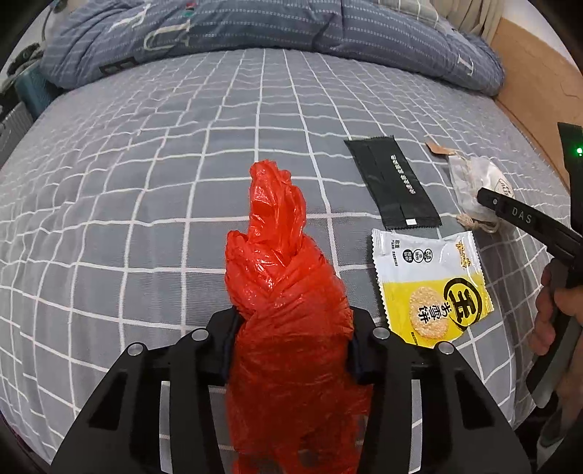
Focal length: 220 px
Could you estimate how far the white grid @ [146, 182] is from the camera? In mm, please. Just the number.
161
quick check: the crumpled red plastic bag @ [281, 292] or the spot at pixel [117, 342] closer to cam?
crumpled red plastic bag @ [281, 292]
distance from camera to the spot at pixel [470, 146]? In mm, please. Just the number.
266
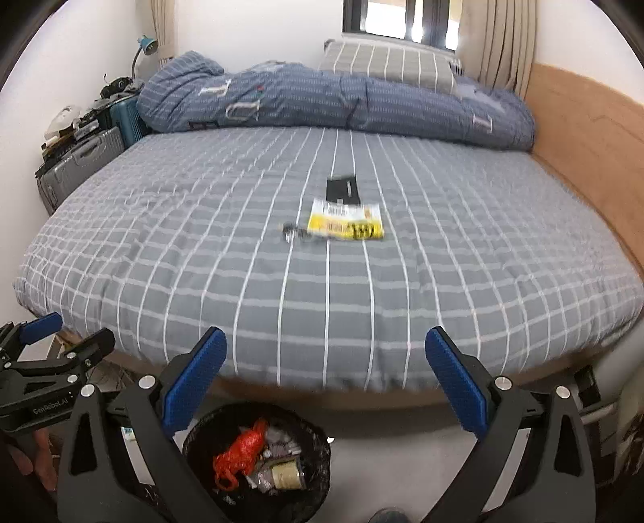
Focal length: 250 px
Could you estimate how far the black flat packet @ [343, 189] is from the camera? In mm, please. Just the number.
452
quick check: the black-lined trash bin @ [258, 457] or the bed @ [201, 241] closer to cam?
bed
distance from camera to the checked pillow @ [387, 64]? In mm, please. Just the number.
799
